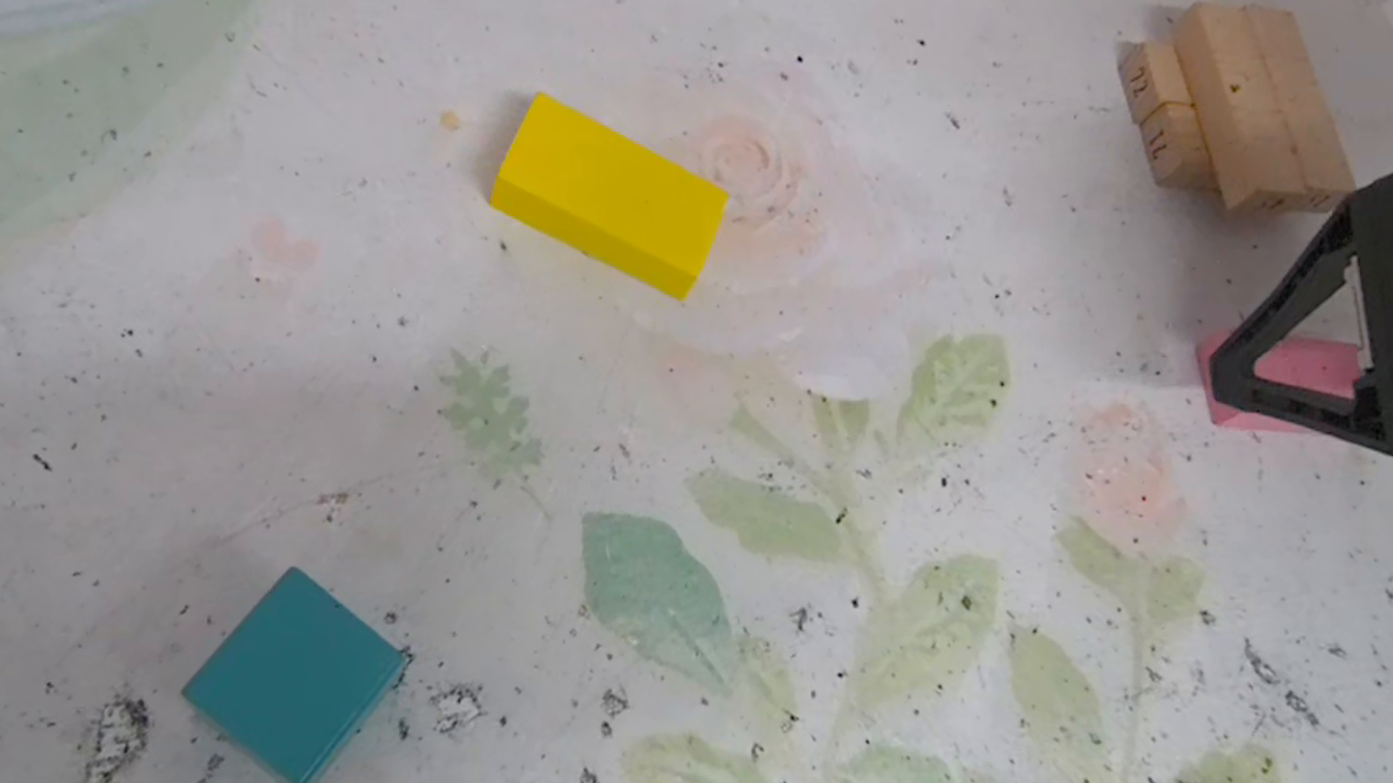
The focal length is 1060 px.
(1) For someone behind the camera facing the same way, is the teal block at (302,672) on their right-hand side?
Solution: no
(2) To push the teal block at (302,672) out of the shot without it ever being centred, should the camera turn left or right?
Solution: right
